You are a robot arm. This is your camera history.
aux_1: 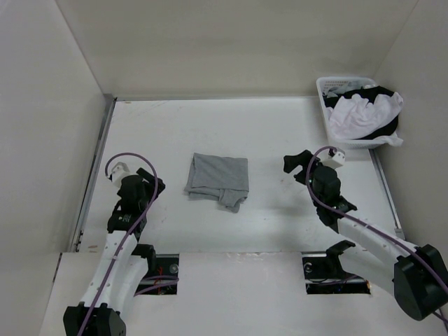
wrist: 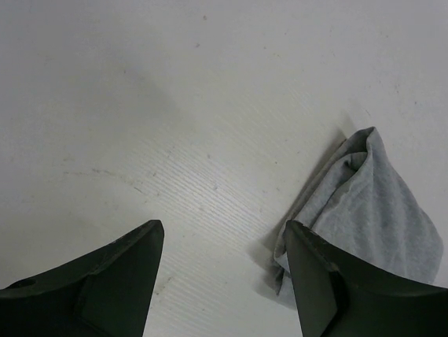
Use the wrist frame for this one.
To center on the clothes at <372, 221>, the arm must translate right.
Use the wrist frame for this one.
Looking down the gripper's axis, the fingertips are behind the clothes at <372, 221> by 98 mm.
